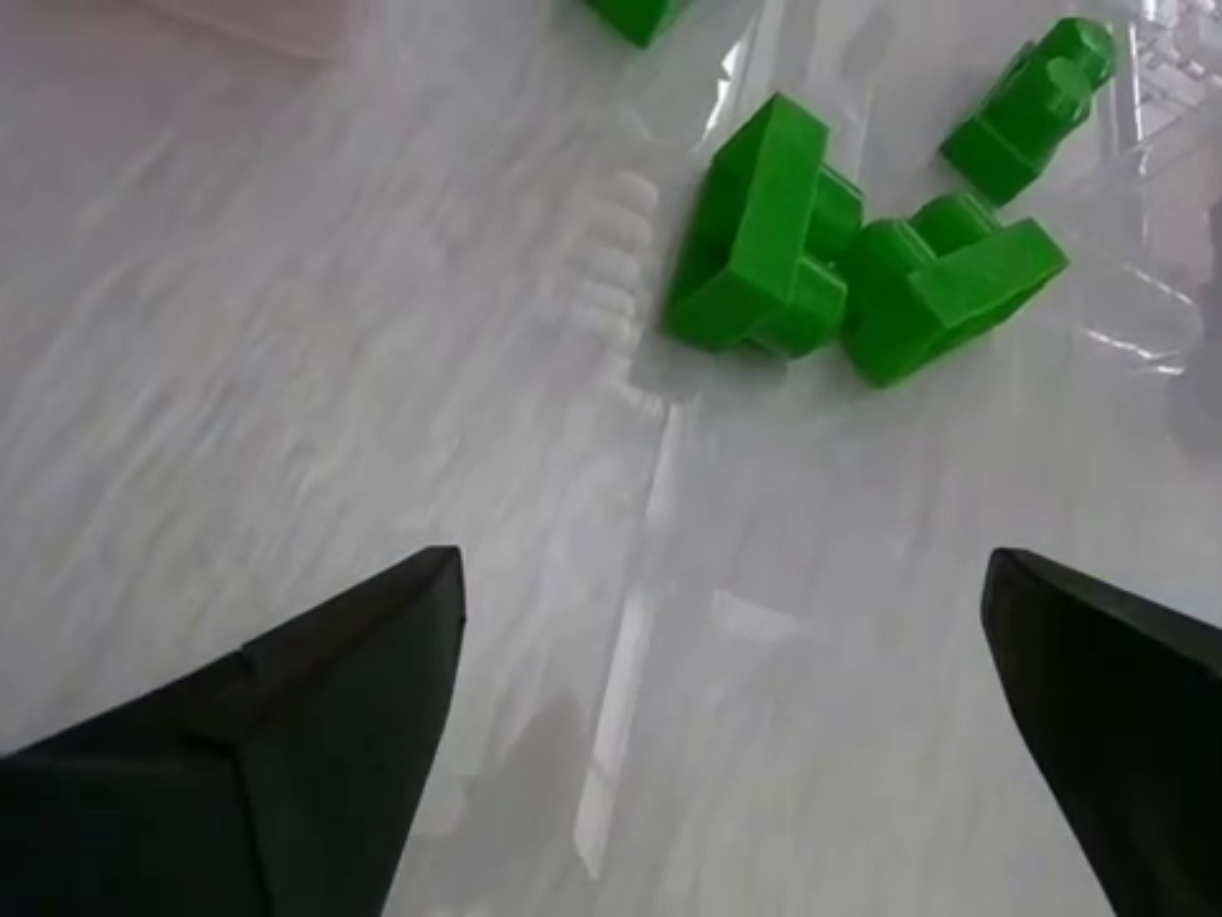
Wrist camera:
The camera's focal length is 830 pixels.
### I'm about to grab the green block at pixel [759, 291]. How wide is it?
approx. 4.3 centimeters

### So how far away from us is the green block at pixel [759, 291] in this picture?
approx. 19.4 centimeters

